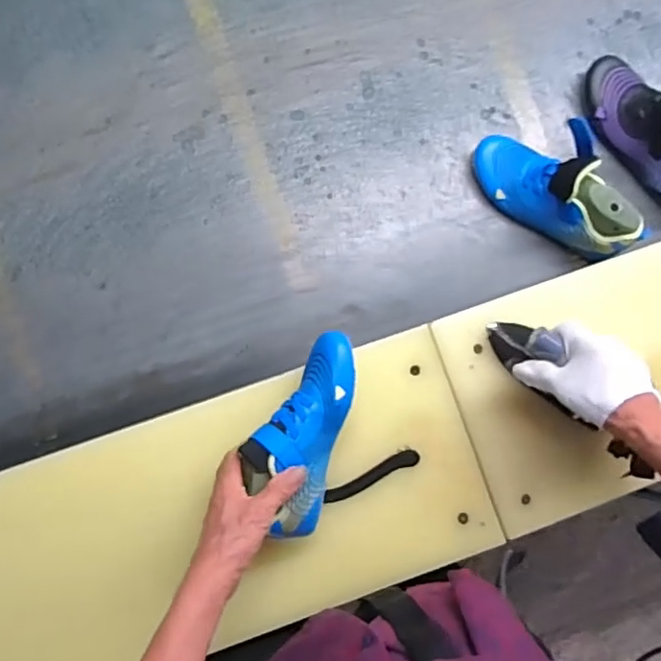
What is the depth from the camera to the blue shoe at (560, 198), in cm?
72.0
